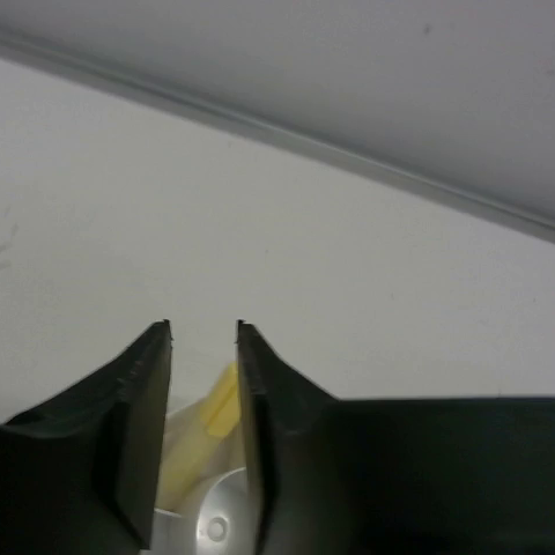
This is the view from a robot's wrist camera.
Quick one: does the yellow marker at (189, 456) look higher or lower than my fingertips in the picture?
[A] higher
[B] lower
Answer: [B]
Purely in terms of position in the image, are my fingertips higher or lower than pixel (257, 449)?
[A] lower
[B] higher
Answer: [B]
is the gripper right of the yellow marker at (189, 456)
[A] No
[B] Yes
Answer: [B]
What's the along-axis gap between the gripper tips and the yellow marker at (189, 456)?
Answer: 7 mm
